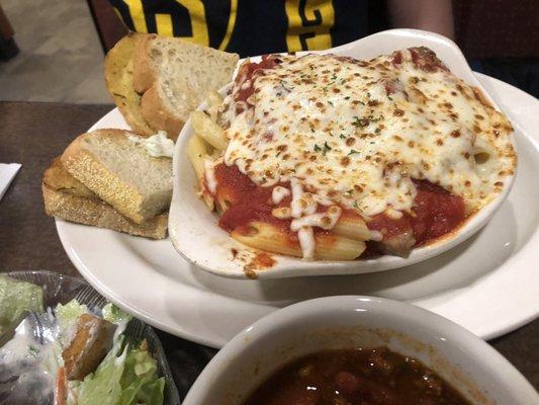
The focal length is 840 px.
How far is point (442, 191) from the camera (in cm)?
39.6
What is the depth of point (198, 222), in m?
0.40
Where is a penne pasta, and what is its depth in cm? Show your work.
Pixel: (293, 249)
Edge pixels: (231, 234), (362, 251)
Span in the image = sqrt((362 - 231)**2 + (251 - 234)**2) = 132 px
Real span ~ 5.9 cm
Depth = focal length * real span / span in the image = 840 * 5.9 / 132 = 37.5 cm
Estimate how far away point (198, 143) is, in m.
0.44
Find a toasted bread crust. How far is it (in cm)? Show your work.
Pixel: (98, 214)
Edge pixels: (43, 198), (166, 233)
Span in the image = sqrt((166 - 43)**2 + (233 - 198)**2) = 128 px
Real span ~ 6.6 cm
Depth = focal length * real span / span in the image = 840 * 6.6 / 128 = 43.3 cm
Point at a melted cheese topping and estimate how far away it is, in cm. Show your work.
Pixel: (367, 135)
Edge pixels: (225, 126), (510, 144)
Span in the image = sqrt((510 - 225)**2 + (144 - 126)**2) = 286 px
Real span ~ 13.8 cm
Depth = focal length * real span / span in the image = 840 * 13.8 / 286 = 40.5 cm
